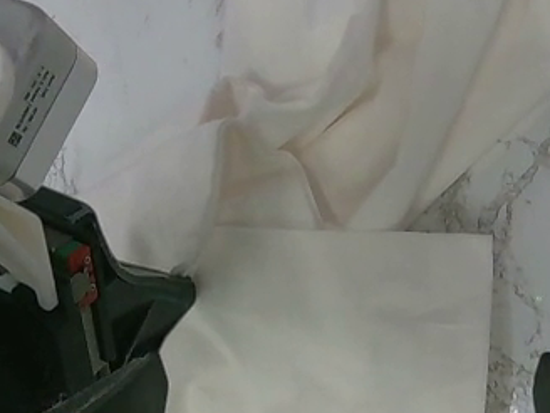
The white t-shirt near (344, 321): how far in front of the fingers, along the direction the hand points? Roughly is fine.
That'd be 0.10 m.
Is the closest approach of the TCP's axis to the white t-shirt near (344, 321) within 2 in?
No.
